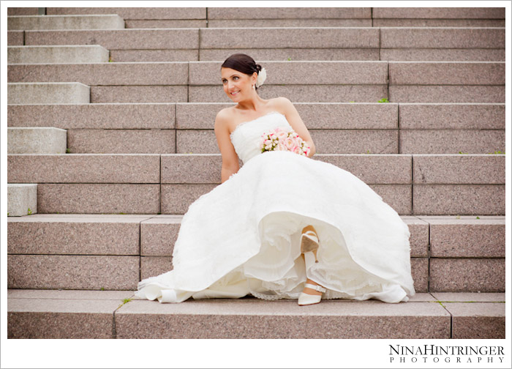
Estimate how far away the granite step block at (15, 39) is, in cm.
509.4
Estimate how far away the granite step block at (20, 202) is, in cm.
310.0
